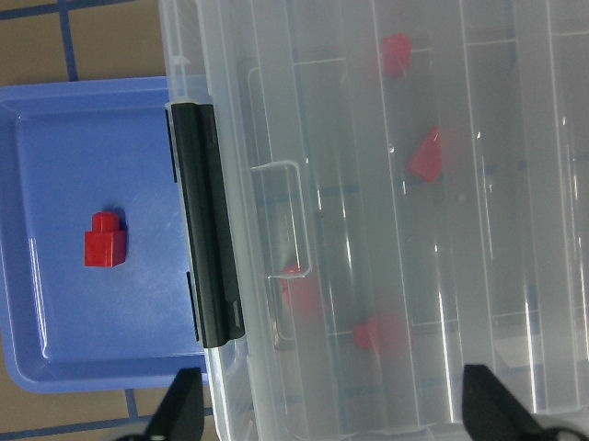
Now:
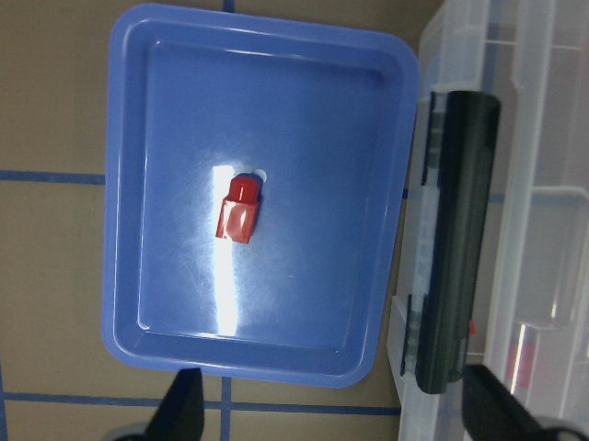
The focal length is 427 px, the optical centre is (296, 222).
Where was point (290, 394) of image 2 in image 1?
hidden
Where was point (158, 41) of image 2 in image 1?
[19, 115]
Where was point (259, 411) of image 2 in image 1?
hidden
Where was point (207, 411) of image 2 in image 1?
[118, 429]
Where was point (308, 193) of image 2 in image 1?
[165, 216]
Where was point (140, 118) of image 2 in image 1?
[12, 180]
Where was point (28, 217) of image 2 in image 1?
out of view
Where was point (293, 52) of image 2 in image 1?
[126, 104]
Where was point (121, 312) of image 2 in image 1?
[21, 347]
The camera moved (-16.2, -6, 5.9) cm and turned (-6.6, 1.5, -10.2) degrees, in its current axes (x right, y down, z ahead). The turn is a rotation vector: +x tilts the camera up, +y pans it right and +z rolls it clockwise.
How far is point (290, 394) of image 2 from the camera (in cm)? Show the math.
Same point in image 1: hidden, so can't triangulate
Estimated depth ≈ 45.2 cm
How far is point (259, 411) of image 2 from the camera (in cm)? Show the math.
Same point in image 1: hidden, so can't triangulate
Estimated depth ≈ 45.7 cm
